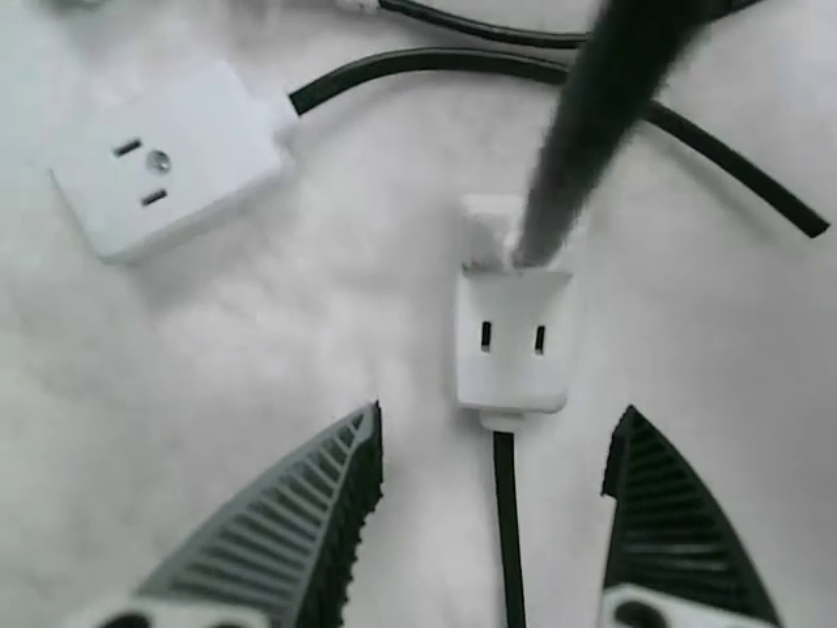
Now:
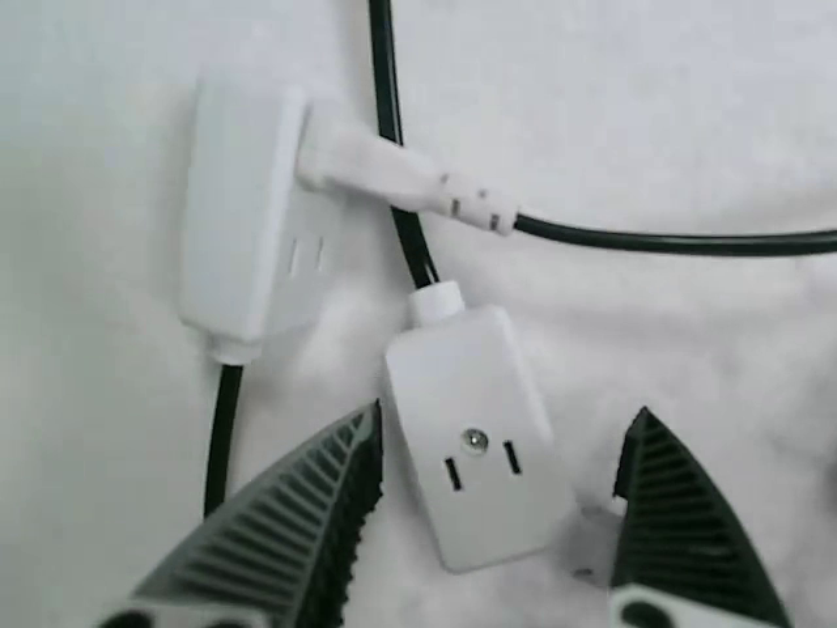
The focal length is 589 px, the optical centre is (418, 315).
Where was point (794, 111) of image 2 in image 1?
out of view
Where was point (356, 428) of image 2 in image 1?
on the gripper
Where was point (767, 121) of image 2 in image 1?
out of view
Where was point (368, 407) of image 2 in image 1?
on the gripper
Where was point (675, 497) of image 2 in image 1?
on the gripper
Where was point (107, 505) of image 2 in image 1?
out of view
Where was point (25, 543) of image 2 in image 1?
out of view
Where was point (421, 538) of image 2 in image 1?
[70, 40]
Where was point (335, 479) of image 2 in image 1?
on the gripper
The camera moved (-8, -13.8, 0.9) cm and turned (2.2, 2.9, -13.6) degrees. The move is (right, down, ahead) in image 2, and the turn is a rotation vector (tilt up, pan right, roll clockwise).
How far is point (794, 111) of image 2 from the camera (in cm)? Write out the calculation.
Same point in image 1: out of view, so can't triangulate
Depth by eye: about 12.0 cm
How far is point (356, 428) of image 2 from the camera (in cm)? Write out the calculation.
Same point in image 1: it moves with the camera, so can't triangulate
Depth by eye: about 11.5 cm
